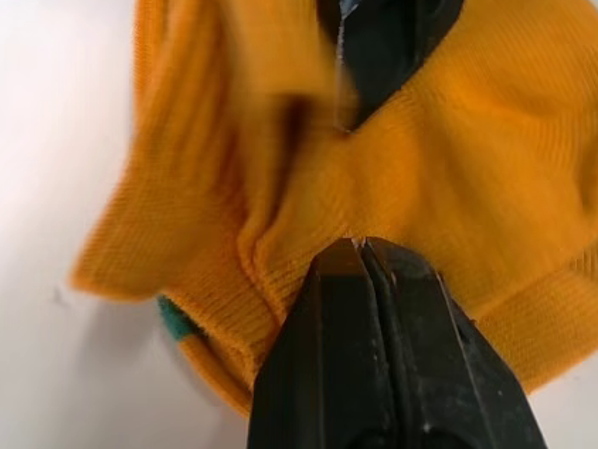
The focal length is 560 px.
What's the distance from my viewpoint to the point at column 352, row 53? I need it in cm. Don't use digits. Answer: Nine centimetres
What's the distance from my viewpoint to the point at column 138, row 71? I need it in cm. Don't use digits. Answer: Eleven centimetres
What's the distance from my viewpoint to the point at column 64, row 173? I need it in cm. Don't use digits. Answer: Eleven centimetres
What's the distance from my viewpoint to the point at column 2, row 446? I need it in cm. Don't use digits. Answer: Nine centimetres
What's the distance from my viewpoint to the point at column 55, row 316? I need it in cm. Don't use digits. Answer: Ten centimetres
